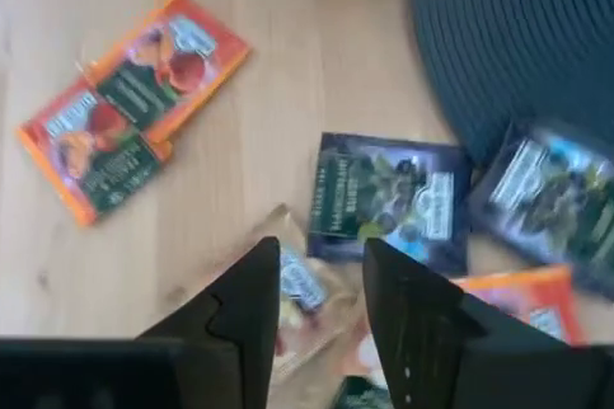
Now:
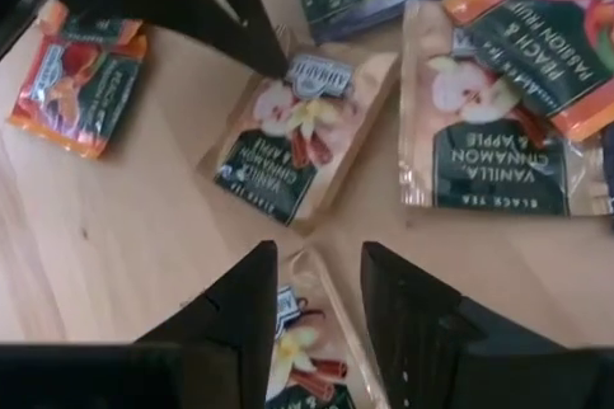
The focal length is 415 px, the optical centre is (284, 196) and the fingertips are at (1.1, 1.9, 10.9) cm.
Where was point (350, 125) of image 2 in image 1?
[306, 336]
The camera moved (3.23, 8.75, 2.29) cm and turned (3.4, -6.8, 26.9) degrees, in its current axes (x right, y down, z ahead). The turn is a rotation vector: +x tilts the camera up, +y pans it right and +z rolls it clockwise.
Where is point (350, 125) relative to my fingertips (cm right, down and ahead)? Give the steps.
Same point in image 1: (306, 336)
Lens distortion: small
Corrected for the turn = (306, 336) rotated by (-3.4, 6.8, -26.9) degrees = (425, 329)
Shift in y = 329 - 125 = 204 px
Pixels from centre = 329 - 196 = 133 px
Depth = (focal length × move down - pixels from centre × move ahead) / shift = (415 × 8.75 - 133 × 2.29) / 204 = (3631.25 - 304.57) / 204 = 3326.68 / 204 = 16.3 cm
Right of the camera = (x - centre x) × depth / focal length = (350 - 284) × 16.3 / 415 = 2.6 cm
Down from the camera = (y - centre y) × depth / focal length = (125 - 196) × 16.3 / 415 = -2.8 cm
From the fingertips = (right, down, depth) - fingertips = (2.6, -2.8, 16.3) - (1.1, 1.9, 10.9) = (1.5, -4.7, 5.4) cm
If I closed now, would that point be between the fingertips? no
